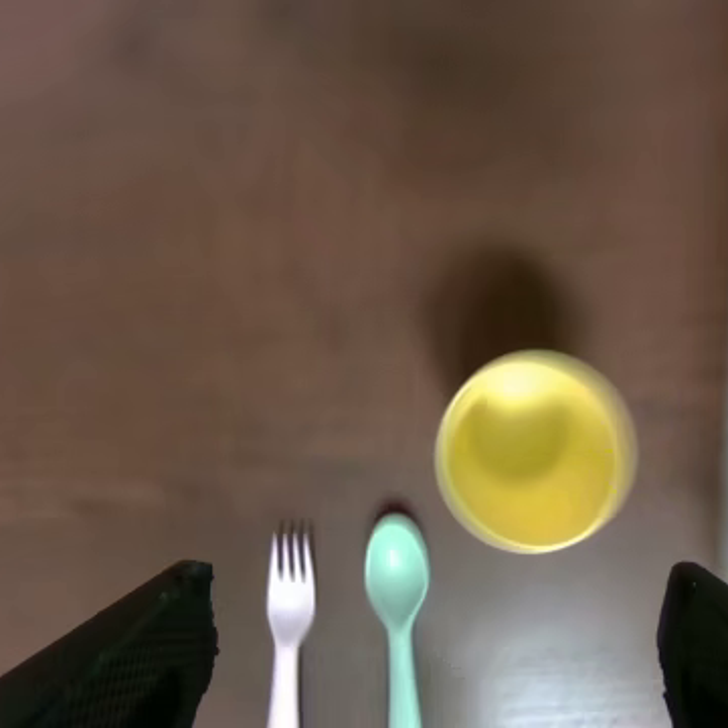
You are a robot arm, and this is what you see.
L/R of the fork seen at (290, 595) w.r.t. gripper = left
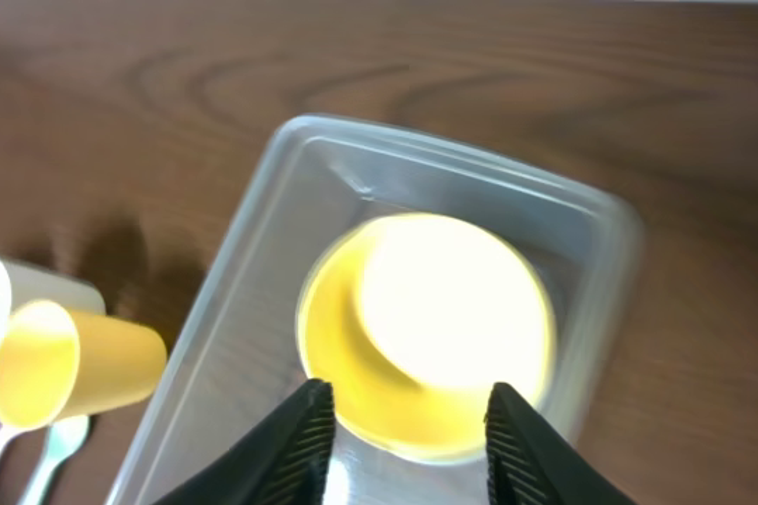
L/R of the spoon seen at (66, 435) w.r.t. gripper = left
